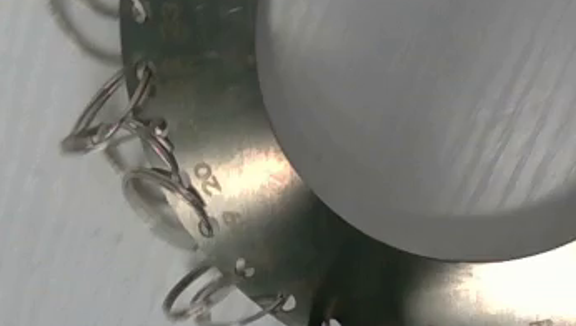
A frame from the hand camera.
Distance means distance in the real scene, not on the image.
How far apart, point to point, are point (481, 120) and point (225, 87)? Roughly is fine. Roughly 0.05 m.
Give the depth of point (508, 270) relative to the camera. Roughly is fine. Roughly 0.15 m.
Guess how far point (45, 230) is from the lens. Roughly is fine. Roughly 0.17 m.
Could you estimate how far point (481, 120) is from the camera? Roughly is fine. Roughly 0.15 m.
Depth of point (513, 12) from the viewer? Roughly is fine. Roughly 0.15 m.
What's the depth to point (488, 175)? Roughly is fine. Roughly 0.15 m.
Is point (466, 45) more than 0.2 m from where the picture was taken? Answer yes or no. No.
